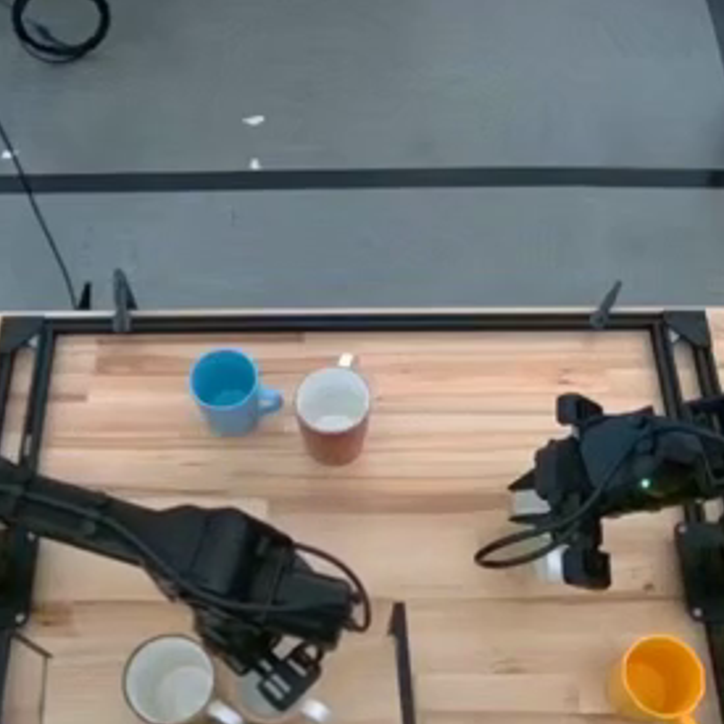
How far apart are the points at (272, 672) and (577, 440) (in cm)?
35.8
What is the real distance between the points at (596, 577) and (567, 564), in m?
0.028
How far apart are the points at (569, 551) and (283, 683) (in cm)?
28.3
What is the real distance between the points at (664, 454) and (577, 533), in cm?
15.7
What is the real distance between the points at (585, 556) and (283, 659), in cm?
28.8
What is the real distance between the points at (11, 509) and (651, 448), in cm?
48.2
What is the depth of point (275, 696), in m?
0.748
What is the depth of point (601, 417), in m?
0.807
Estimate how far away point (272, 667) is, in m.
0.761
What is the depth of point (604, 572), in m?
0.757
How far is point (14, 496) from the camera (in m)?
0.628
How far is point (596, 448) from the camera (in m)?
0.669
